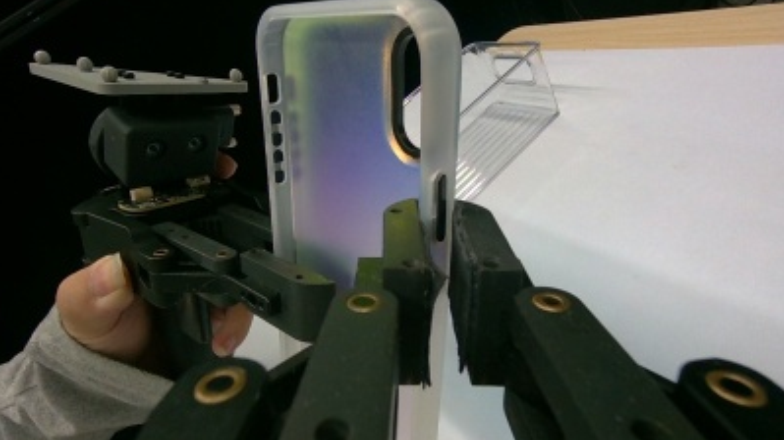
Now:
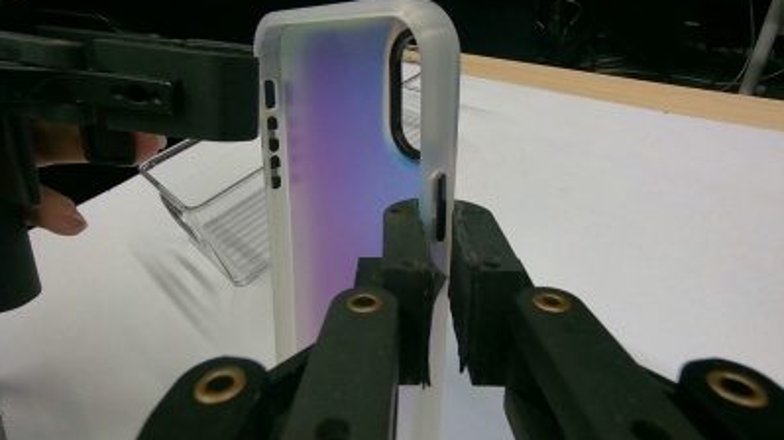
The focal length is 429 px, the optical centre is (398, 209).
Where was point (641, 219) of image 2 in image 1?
[777, 188]
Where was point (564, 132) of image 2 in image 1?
[683, 96]
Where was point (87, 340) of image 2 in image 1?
[268, 341]
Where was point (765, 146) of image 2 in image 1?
out of view
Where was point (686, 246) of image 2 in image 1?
out of view
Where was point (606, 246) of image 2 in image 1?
[727, 226]
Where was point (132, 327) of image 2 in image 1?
hidden
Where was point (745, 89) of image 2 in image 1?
out of view
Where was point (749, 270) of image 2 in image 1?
out of view
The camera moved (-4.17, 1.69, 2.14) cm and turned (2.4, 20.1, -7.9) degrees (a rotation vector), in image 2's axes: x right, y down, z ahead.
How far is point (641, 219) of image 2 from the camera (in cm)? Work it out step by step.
Same point in image 1: (777, 188)
Lens distortion: small
Corrected for the turn = (777, 188) rotated by (-2.4, -20.1, 7.9) degrees = (565, 241)
Shift in x = 565 − 641 = -76 px
Pixels from centre = 565 − 398 = 167 px
Depth = (focal length × move right − pixels from centre × move ahead) ÷ shift = (429 × (-4.17) − 167 × 2.14) ÷ (-76) = (-1788.93 − 357.38) ÷ (-76) = -2146.31 ÷ (-76) = 28.2 cm
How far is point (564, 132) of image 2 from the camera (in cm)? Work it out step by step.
Same point in image 1: (683, 96)
Lens distortion: small
Corrected for the turn = (683, 96) rotated by (-2.4, -20.1, 7.9) degrees = (509, 155)
Shift in x = 509 − 564 = -55 px
Pixels from centre = 509 − 398 = 111 px
Depth = (focal length × move right − pixels from centre × move ahead) ÷ shift = (429 × (-4.17) − 111 × 2.14) ÷ (-55) = (-1788.93 − 237.54) ÷ (-55) = -2026.47 ÷ (-55) = 36.8 cm
